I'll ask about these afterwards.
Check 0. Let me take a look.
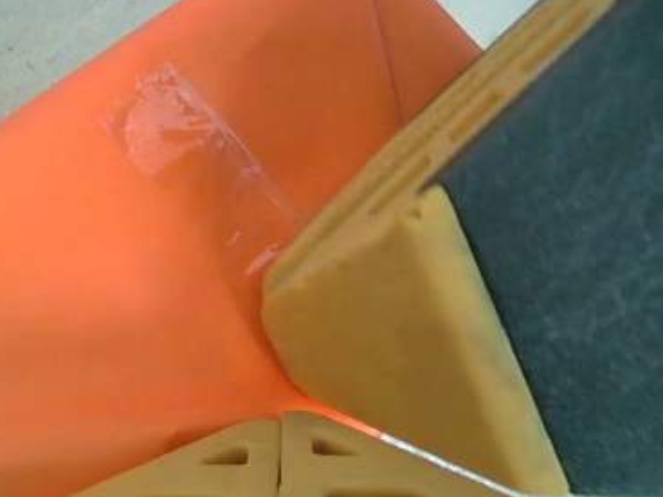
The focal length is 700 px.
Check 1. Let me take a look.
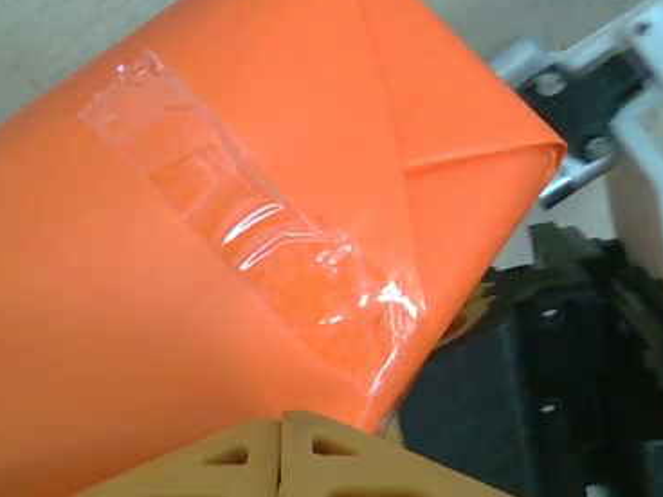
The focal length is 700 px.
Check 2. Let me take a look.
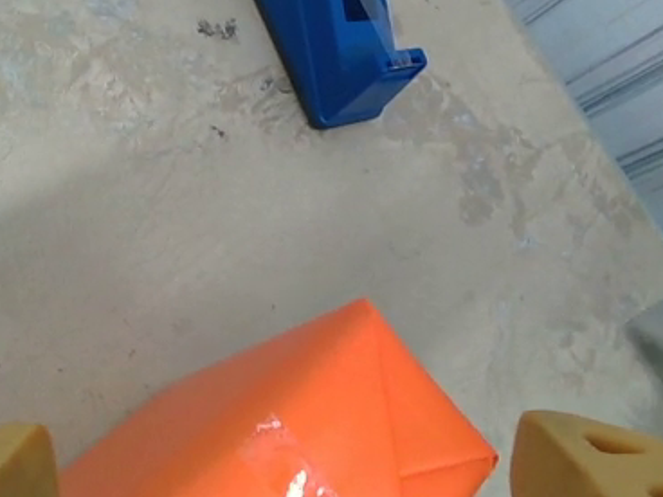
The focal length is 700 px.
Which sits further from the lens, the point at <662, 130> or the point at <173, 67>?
The point at <662, 130>
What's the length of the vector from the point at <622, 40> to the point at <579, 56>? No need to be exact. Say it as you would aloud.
Forty-four millimetres
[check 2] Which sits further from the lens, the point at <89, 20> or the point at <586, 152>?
The point at <586, 152>
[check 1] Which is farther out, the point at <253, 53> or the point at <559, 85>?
The point at <559, 85>
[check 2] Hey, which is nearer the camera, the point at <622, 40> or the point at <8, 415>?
The point at <8, 415>
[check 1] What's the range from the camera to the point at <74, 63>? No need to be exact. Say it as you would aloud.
Two hundred fifty millimetres
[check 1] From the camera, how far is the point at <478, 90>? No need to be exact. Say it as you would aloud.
One hundred twenty-eight millimetres
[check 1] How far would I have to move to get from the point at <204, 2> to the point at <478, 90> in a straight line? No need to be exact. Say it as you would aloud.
Fifty-two millimetres
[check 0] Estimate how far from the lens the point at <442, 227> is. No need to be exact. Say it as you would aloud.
Sixty-nine millimetres
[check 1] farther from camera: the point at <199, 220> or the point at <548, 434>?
The point at <548, 434>
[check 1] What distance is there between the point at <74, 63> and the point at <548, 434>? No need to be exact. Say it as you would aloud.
Two hundred millimetres
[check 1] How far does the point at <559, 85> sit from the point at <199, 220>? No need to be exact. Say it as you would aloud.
One hundred six millimetres
